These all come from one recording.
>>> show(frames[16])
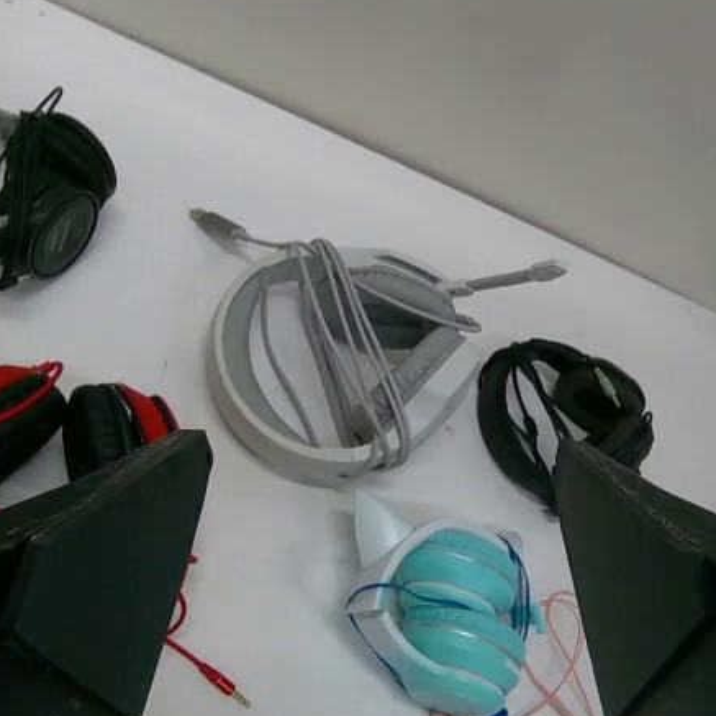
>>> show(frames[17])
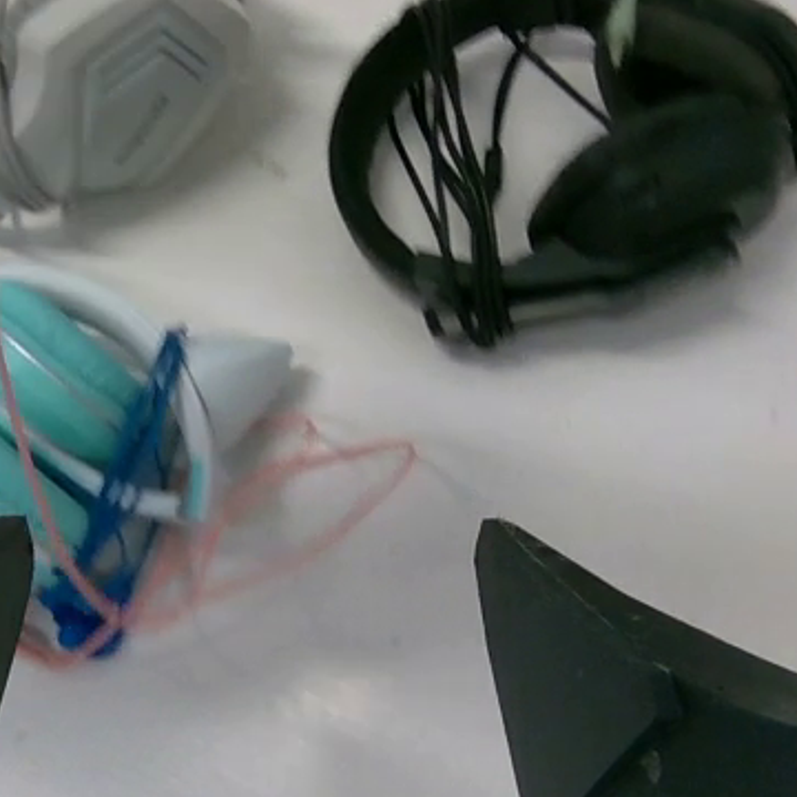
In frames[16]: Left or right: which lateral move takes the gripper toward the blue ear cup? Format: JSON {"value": "right"}
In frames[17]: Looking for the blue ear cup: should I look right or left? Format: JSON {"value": "left"}
